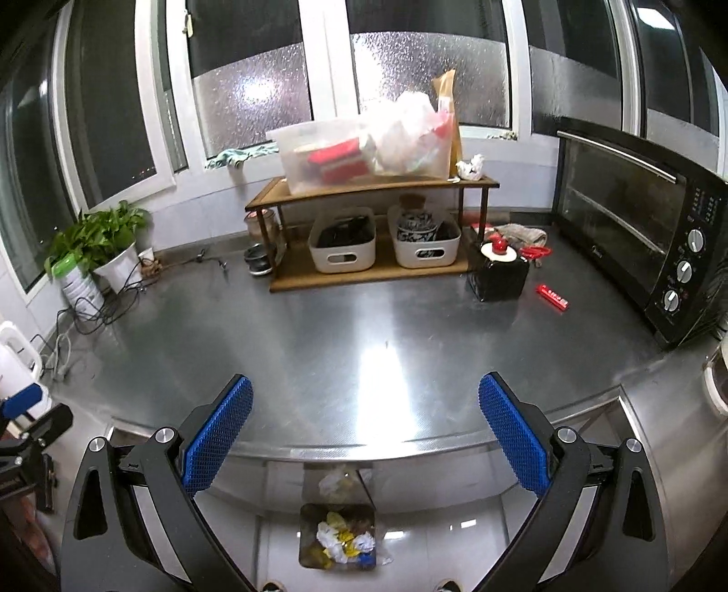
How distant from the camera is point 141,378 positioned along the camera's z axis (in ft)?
1.308

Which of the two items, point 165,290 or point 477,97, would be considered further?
point 165,290

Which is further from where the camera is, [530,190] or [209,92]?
[530,190]

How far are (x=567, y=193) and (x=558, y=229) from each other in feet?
0.380

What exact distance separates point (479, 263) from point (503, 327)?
122 millimetres

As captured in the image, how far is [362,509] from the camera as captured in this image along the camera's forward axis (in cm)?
58.9

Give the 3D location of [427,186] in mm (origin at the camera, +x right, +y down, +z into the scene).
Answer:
(111, -194, 446)

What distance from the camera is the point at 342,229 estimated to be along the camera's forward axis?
2.240ft

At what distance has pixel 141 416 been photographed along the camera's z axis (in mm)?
332

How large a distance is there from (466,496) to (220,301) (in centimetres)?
85.9

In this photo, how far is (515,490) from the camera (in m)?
0.651

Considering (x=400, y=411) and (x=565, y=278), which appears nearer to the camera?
(x=400, y=411)

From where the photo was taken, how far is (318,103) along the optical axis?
1.846ft

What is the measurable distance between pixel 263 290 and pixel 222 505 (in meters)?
0.658

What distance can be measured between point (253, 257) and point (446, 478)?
63.0cm

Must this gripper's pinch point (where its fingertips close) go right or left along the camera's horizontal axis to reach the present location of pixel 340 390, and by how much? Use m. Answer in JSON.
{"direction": "left", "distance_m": 0.032}

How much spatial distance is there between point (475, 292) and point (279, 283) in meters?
0.397

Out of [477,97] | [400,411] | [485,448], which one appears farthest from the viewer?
[477,97]

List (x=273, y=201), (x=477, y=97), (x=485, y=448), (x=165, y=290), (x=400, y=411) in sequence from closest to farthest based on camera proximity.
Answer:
(x=485, y=448) < (x=400, y=411) < (x=273, y=201) < (x=477, y=97) < (x=165, y=290)

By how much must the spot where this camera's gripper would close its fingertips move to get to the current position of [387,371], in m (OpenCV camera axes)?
(0.034, 0.065, 0.258)

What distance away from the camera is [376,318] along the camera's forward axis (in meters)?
0.475

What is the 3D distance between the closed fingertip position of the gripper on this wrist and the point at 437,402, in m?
0.250

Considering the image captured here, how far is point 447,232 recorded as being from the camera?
56.2 cm

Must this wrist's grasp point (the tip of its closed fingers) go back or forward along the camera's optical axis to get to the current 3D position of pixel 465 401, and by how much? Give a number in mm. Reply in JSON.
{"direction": "forward", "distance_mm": 203}

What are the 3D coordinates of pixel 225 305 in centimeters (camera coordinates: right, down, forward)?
(-29.5, 1.3, 55.0)

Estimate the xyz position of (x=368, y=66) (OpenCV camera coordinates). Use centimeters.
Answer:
(1.3, -56.9, 51.0)

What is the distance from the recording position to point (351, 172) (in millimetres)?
455
